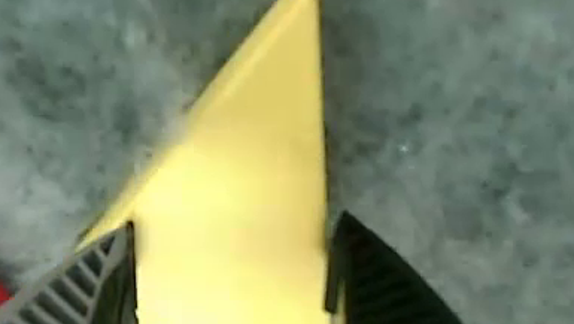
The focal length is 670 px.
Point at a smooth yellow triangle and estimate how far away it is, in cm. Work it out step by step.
Location: (227, 209)
Edge pixels: (112, 205), (325, 198)
Size in pixels = sqrt((325 - 112)**2 + (205 - 198)**2) = 213 px
Real size ~ 4.0 cm
Distance from the camera = focal length * real size / size in pixels = 670 * 4.0 / 213 = 12.6 cm
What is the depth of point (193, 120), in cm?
11.8
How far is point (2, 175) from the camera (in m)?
0.124
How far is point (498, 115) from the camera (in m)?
0.126
